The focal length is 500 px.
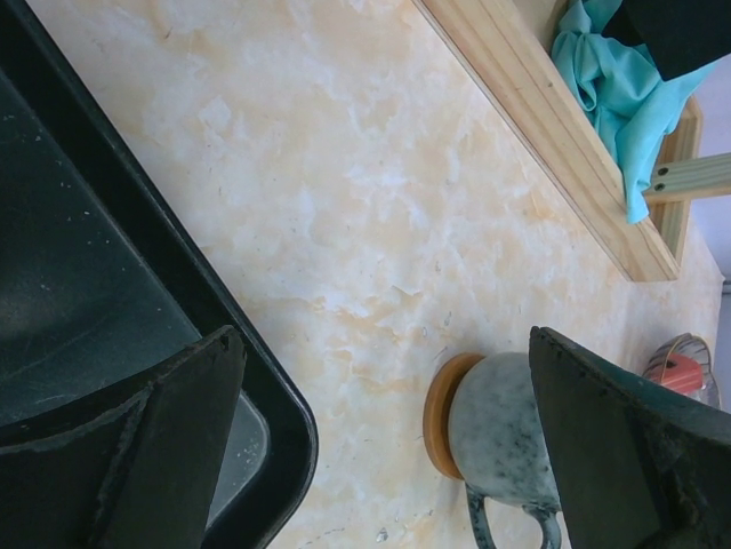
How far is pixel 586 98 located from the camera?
0.43 metres

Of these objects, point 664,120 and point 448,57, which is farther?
point 664,120

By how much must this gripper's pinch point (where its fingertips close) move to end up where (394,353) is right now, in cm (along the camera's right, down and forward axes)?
(1.3, 3.1, 16.6)

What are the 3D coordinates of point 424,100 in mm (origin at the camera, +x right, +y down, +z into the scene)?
(41, -122, 343)

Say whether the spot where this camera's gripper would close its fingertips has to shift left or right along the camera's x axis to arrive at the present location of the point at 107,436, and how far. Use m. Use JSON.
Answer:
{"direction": "left", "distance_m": 0.046}

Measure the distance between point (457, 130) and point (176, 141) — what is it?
20.9cm

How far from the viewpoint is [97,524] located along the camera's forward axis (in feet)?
0.25

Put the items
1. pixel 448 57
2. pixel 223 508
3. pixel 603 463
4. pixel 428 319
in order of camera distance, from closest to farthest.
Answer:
pixel 603 463 → pixel 223 508 → pixel 428 319 → pixel 448 57

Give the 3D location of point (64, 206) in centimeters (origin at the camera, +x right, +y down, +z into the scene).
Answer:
(-12.1, -2.7, 20.2)

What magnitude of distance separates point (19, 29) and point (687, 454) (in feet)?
0.76

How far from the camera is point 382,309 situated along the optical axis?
31.0cm

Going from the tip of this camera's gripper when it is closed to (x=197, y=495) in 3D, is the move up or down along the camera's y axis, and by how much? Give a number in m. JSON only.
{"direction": "down", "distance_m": 0.031}

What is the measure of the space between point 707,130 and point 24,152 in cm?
72.8

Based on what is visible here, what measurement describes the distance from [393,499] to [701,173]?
47.8cm

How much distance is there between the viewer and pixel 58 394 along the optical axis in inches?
7.80

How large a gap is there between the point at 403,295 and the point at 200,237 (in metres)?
0.14

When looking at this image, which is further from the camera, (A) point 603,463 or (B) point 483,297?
(B) point 483,297

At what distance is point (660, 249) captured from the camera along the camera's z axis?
1.577 ft

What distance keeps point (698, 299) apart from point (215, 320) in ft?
2.48

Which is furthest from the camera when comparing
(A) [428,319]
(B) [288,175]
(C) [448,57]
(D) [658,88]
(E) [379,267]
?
(D) [658,88]

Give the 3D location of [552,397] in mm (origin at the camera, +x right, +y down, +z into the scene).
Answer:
(49, 32, 127)

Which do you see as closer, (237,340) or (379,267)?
(237,340)

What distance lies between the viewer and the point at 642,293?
57.6 cm

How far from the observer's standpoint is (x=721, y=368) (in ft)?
2.63

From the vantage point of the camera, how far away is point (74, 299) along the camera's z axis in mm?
203

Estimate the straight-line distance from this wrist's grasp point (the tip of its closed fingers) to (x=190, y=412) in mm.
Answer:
61

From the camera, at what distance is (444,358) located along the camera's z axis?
1.132 feet
